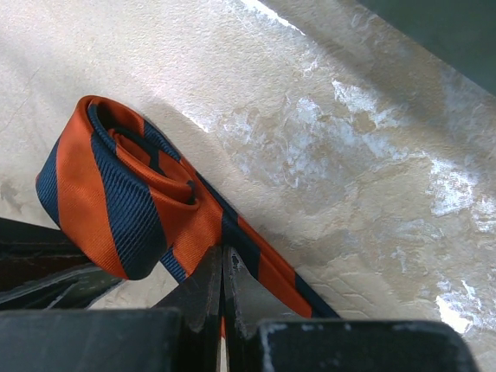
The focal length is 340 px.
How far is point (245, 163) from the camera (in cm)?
14.4
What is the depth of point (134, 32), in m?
0.15
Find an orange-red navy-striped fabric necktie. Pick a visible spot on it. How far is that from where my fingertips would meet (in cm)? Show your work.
Where the fingertips would meet: at (222, 253), depth ≈ 14.9 cm
Orange-red navy-striped fabric necktie: at (129, 201), depth ≈ 12.0 cm
Ahead = object depth − fingertip depth = 12.0 − 14.9 = -2.9 cm
Right of the fingertips ≈ -3.3 cm
Down from the fingertips ≈ -2.2 cm
Distance = √(ahead² + right² + down²) = √((-2.9)² + (-3.3)² + (-2.2)²) = 4.9 cm
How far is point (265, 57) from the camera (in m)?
0.13
